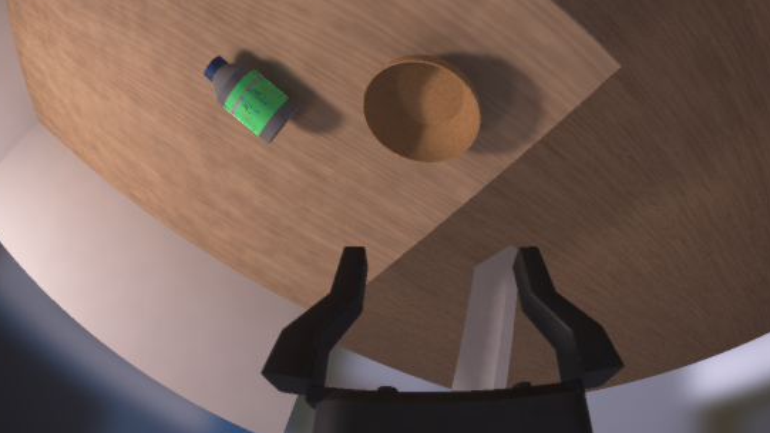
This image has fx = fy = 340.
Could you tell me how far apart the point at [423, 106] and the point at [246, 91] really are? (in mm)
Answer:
194
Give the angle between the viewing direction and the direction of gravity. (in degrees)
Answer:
53
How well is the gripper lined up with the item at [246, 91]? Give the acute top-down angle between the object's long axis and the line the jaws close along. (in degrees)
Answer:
43
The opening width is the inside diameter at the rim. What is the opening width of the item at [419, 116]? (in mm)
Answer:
108
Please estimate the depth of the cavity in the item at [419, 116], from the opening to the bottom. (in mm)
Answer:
41
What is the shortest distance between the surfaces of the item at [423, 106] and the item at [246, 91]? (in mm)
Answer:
96
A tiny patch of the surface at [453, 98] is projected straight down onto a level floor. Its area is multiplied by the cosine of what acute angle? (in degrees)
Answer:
0
